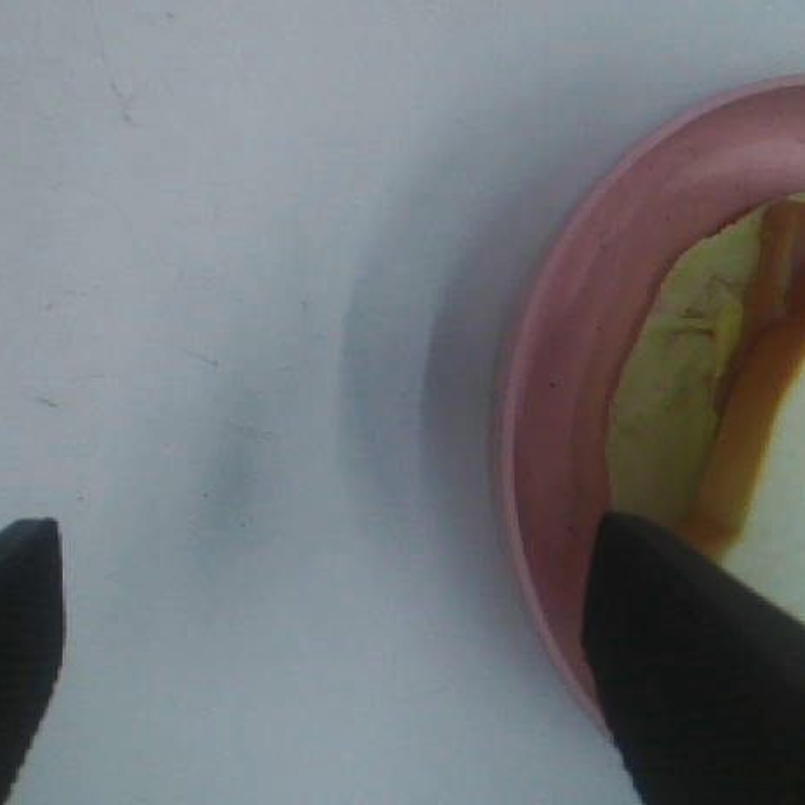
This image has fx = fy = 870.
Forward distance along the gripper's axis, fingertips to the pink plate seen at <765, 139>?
15.2 cm

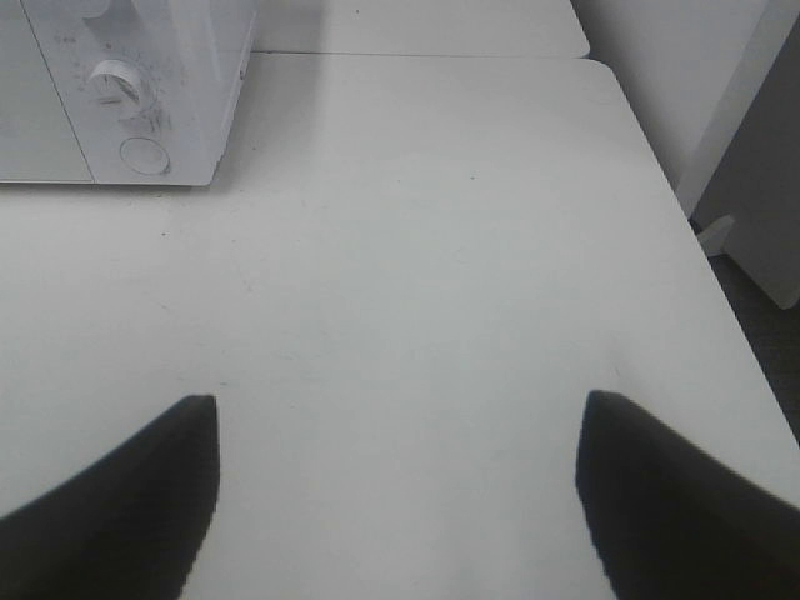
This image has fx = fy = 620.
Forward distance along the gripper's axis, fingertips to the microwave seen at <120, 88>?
34.6 cm

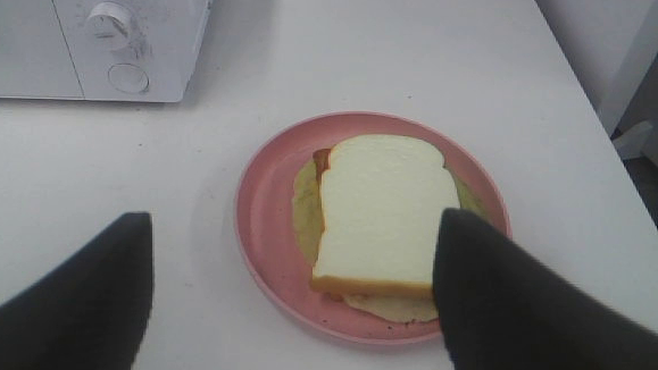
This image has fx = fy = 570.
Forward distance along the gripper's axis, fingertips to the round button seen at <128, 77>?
39.6 cm

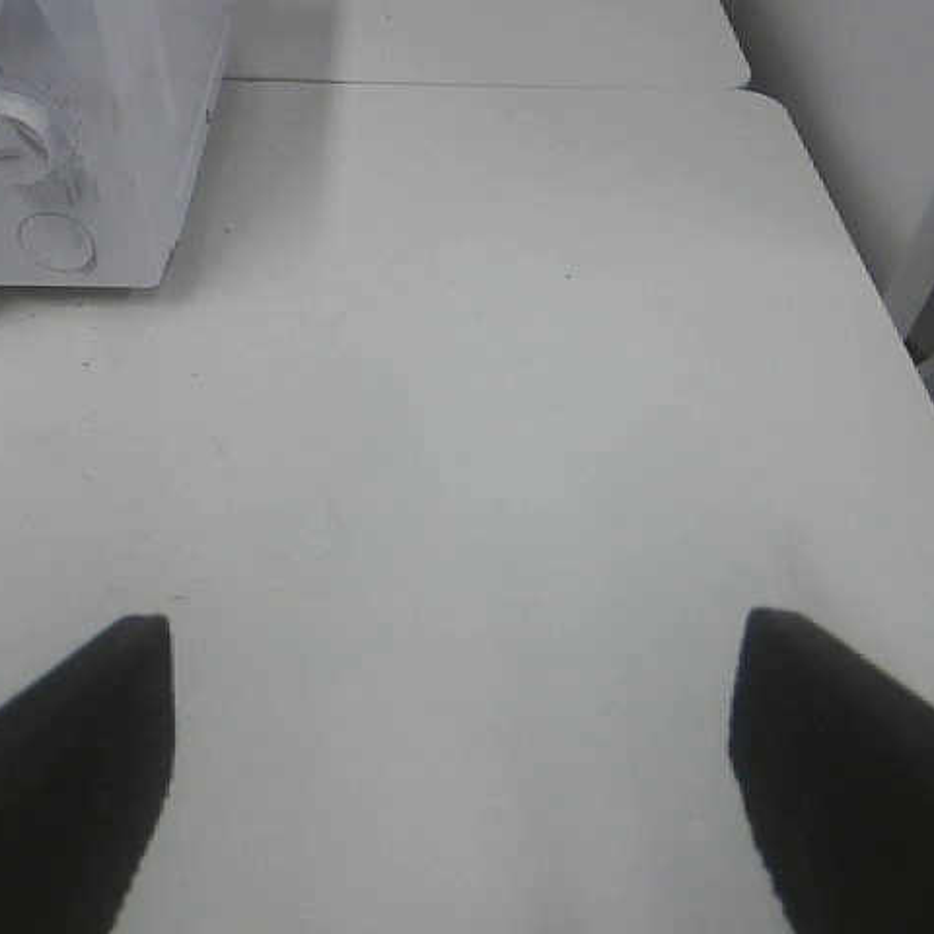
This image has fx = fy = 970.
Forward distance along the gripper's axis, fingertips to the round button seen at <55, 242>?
39.2 cm

